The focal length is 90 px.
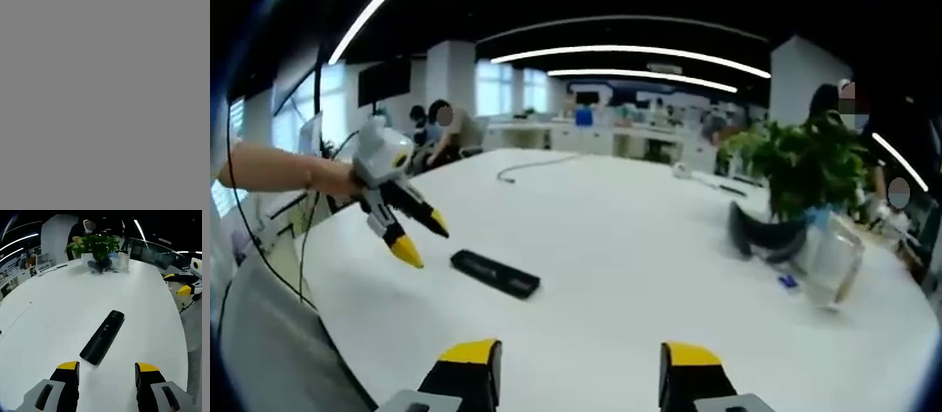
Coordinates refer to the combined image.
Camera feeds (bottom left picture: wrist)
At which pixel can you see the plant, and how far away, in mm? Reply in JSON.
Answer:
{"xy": [94, 246], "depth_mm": 487}

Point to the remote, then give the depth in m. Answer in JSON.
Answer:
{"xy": [102, 336], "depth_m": 0.183}

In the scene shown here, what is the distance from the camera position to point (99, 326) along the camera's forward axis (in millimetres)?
222

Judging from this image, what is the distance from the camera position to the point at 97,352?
15.7 cm

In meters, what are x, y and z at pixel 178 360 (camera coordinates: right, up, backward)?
(0.190, -0.120, -0.130)

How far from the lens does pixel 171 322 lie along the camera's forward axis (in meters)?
0.23

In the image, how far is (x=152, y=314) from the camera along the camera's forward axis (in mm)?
254

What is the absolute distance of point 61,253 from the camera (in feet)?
6.79

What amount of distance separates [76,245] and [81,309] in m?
0.51

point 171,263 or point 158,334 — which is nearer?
point 158,334

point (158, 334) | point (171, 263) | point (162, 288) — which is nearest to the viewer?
point (158, 334)

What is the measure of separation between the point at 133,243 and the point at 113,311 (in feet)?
19.87

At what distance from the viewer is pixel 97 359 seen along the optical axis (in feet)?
0.48

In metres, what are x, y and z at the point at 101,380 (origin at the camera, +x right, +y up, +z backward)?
(-0.003, -0.124, -0.125)

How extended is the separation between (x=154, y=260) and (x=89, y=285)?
212.92 inches

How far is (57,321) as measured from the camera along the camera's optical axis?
0.23m

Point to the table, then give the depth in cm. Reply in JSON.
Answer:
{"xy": [45, 320], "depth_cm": 23.5}

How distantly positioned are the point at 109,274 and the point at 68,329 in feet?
1.39

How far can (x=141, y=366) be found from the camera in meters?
0.08

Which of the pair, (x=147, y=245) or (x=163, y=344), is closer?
(x=163, y=344)
